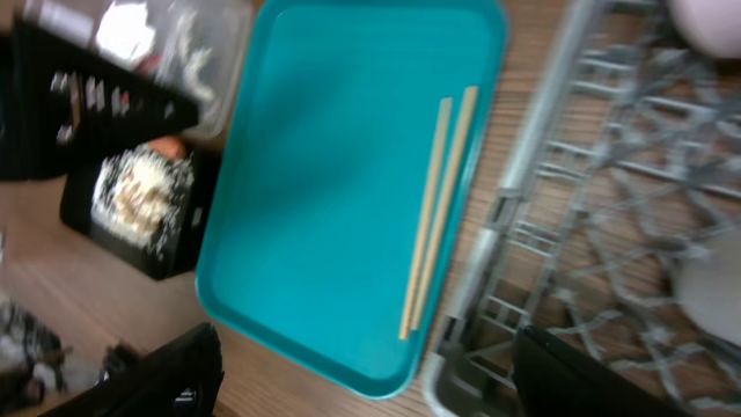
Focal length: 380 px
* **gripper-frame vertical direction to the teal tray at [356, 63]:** Up
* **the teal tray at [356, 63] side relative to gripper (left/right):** Left
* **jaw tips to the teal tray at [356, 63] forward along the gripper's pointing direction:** 36.9 centimeters
